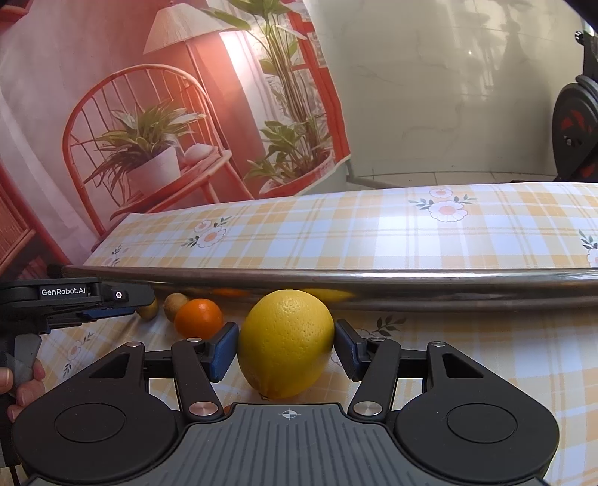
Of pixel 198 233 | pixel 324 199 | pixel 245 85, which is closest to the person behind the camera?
pixel 324 199

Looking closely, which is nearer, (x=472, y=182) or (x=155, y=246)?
(x=155, y=246)

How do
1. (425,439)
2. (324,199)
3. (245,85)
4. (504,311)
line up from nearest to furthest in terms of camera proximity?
1. (425,439)
2. (504,311)
3. (324,199)
4. (245,85)

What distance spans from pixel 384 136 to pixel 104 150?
1.05 m

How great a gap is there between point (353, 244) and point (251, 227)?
0.417ft

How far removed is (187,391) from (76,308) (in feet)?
0.49

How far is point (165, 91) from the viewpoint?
55.7 cm

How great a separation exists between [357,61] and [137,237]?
1031 mm

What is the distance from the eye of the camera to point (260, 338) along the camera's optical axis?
11.8 cm

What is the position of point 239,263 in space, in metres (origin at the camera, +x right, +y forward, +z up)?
(-0.046, 0.276, -0.001)

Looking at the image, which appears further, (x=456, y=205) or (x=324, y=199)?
(x=324, y=199)

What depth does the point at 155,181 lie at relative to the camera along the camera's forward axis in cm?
63.2

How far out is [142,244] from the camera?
39.4 cm

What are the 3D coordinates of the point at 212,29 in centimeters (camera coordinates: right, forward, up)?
(-20.0, 54.5, 63.1)

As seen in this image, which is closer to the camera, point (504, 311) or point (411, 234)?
point (504, 311)

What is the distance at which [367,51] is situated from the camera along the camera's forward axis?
83.5 centimetres

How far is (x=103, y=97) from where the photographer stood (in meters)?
0.46

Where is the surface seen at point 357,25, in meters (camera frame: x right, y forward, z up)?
(0.275, 0.767, 0.911)

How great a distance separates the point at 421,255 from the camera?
20.7cm

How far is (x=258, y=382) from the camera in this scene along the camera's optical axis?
0.12 m

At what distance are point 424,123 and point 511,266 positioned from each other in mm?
1083

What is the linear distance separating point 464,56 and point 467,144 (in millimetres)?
401

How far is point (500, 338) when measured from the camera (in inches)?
5.21
